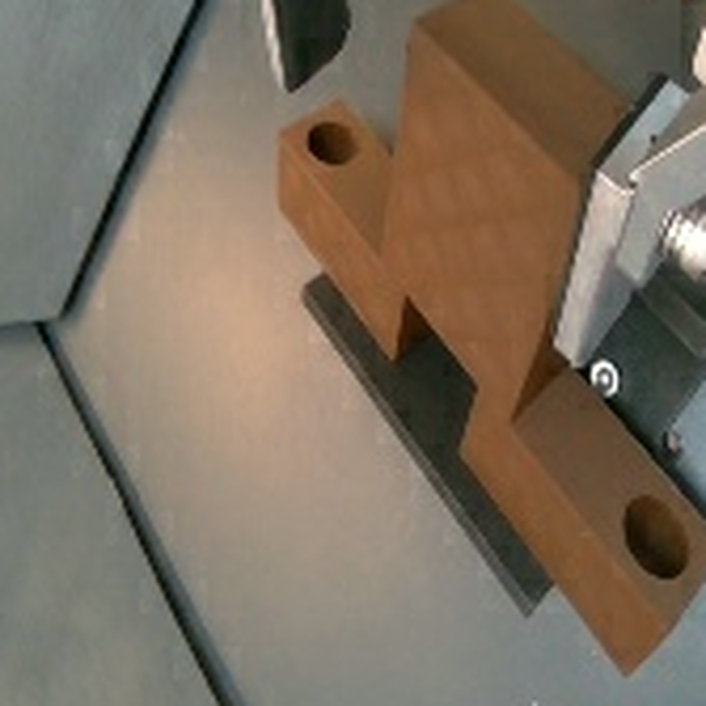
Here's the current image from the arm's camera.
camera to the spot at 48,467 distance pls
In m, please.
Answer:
0.363 metres.
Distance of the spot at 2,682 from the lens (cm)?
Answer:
31.7 centimetres.
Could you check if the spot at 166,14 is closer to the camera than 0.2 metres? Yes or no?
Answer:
No.
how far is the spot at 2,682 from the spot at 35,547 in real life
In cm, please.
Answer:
4.9 centimetres.
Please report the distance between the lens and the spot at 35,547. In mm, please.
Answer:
345 millimetres.
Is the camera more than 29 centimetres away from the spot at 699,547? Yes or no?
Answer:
No.
